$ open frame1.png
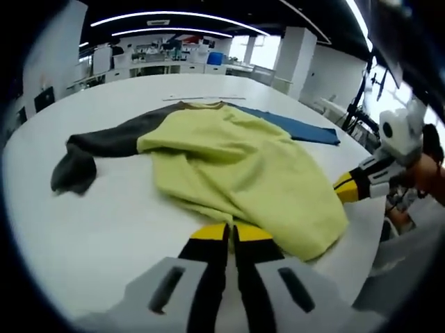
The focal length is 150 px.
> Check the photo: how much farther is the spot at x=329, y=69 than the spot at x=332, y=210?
Around 120.0 inches.
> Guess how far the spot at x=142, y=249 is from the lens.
Around 3.9 inches.
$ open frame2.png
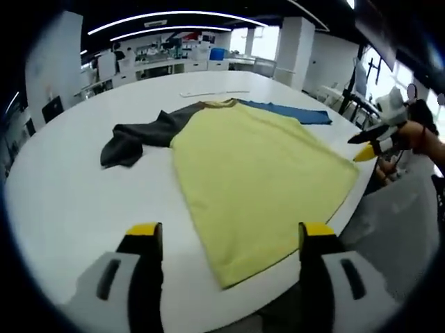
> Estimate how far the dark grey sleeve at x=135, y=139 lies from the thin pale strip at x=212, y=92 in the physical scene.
Around 15.7 inches.
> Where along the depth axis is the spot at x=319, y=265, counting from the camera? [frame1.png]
Around 4.2 inches.
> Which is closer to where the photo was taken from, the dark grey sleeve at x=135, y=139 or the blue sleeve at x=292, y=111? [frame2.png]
The dark grey sleeve.
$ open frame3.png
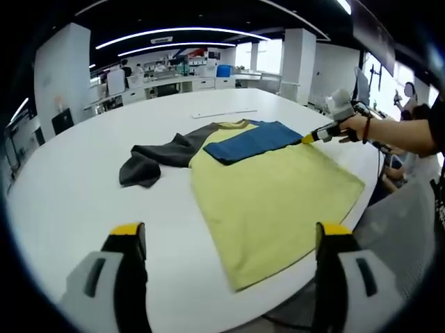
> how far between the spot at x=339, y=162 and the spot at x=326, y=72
Around 192.7 inches.
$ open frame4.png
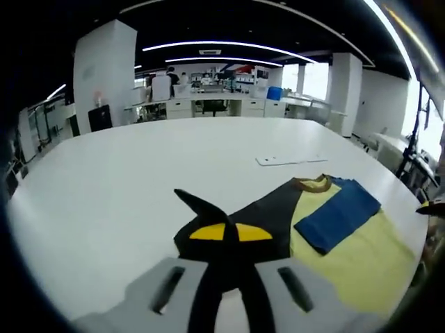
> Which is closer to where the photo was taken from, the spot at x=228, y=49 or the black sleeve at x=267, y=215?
The black sleeve at x=267, y=215.
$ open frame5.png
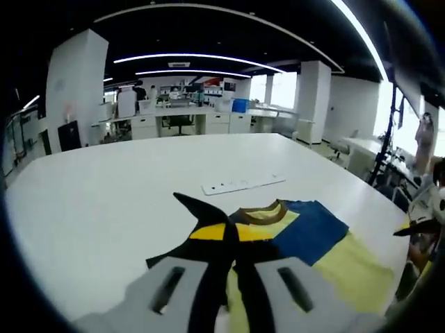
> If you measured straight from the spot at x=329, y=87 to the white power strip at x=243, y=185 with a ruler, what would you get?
Around 184.7 inches.
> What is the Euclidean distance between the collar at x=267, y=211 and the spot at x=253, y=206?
Around 1.7 inches.
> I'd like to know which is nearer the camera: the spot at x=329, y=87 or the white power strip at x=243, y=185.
The white power strip at x=243, y=185.
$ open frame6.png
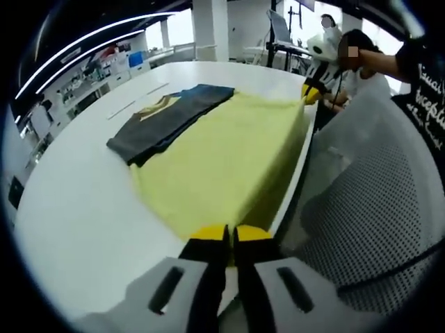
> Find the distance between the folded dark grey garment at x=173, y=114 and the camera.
Around 12.5 inches.
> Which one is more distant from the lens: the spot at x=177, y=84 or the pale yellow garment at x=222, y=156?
The spot at x=177, y=84.
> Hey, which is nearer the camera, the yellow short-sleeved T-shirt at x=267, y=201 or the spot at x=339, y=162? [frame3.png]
The yellow short-sleeved T-shirt at x=267, y=201.
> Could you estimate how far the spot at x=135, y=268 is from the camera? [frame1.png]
Around 3.2 inches.
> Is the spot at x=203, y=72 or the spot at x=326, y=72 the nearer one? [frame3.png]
The spot at x=203, y=72.
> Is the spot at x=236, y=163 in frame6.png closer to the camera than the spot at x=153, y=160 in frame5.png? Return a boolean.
True
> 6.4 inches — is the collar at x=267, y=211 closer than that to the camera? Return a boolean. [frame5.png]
False
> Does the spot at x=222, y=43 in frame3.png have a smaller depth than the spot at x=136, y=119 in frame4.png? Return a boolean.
False
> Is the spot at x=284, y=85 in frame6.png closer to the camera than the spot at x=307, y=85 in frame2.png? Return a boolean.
True
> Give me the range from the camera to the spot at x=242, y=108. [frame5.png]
Around 96.8 inches.
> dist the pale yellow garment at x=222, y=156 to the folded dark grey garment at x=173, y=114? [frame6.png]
Around 7.3 inches.
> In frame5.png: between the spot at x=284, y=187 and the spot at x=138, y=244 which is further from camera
The spot at x=284, y=187.
